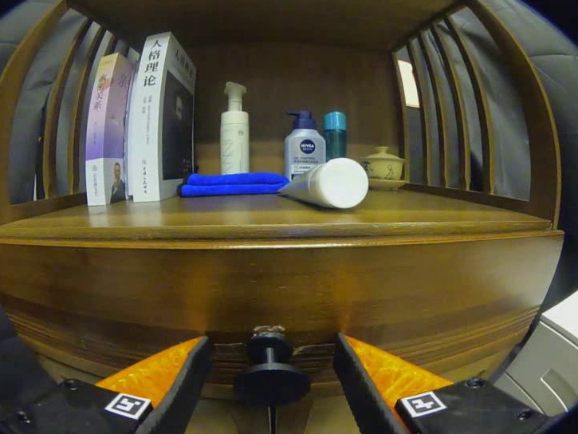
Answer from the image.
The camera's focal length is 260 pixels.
Depth comparison of the spot at pixel (332, 308) and the spot at pixel (401, 107): the farther is the spot at pixel (401, 107).
The photo places the spot at pixel (445, 79) at a depth of 303 mm.
The depth at the spot at pixel (266, 102) is 451 mm.
